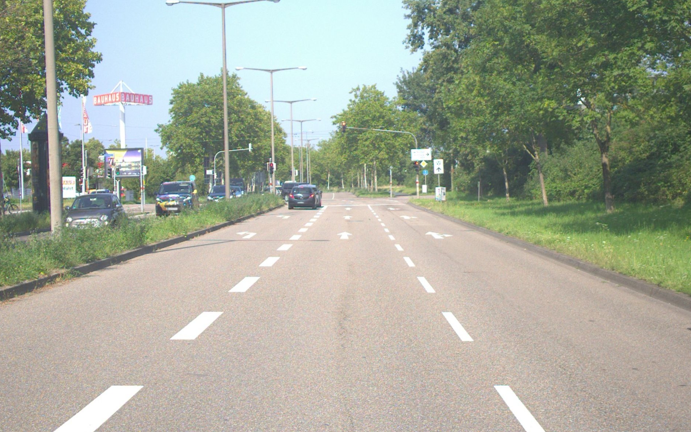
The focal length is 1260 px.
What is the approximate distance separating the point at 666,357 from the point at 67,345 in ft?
19.0

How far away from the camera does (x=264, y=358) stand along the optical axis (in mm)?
11746

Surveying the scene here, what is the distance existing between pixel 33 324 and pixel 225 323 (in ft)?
7.21

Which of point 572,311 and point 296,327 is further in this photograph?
point 572,311

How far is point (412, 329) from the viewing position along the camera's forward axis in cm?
1428

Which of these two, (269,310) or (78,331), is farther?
(269,310)

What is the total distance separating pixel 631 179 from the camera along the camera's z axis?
51.8 metres

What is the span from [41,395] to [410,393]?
281cm

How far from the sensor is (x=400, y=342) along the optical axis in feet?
42.9

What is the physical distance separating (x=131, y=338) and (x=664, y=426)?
21.4 feet

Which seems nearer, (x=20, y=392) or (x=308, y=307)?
(x=20, y=392)

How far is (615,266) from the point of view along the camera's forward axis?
22167mm

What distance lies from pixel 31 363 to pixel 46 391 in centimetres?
161

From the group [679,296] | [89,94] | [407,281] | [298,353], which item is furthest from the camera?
[89,94]

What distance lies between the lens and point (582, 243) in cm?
2875

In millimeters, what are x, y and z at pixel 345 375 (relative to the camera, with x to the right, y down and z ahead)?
(0, 1354, 10778)

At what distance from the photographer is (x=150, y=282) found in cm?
2068

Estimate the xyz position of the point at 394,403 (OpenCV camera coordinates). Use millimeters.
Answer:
(365, 1391, 9424)

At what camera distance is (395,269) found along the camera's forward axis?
79.5 feet

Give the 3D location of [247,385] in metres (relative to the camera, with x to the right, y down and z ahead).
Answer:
(-0.79, 1.37, 10.26)

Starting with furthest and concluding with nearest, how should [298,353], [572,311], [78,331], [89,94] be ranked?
[89,94]
[572,311]
[78,331]
[298,353]

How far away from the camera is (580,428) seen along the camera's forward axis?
8438 millimetres

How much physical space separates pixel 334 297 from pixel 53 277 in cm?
462
